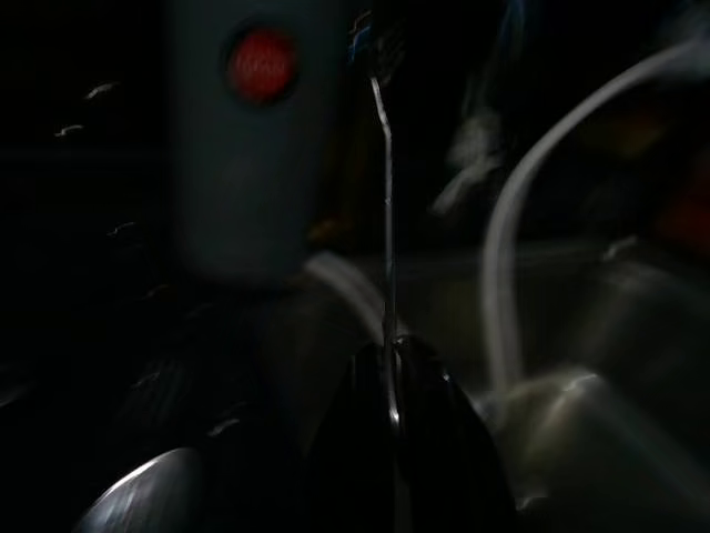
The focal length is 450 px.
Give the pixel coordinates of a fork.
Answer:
[389, 200]

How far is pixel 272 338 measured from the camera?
37.0 cm

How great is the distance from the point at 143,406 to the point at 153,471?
48 millimetres

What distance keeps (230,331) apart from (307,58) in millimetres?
187

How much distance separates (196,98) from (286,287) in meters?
0.17

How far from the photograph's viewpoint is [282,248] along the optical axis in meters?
0.36

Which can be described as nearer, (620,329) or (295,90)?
(295,90)

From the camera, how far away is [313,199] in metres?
0.36

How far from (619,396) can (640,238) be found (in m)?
0.21

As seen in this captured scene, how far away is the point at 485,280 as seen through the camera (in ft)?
1.11

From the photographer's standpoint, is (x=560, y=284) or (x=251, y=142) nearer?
(x=251, y=142)

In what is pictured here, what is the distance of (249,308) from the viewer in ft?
1.17

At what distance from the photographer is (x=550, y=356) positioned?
59.5 centimetres

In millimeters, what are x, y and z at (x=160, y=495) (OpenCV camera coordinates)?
(-86, 98, 192)

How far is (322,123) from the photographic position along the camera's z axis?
0.31 metres

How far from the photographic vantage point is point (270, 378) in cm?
28.7

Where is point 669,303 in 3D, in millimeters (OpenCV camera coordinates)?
(375, 41, 532)
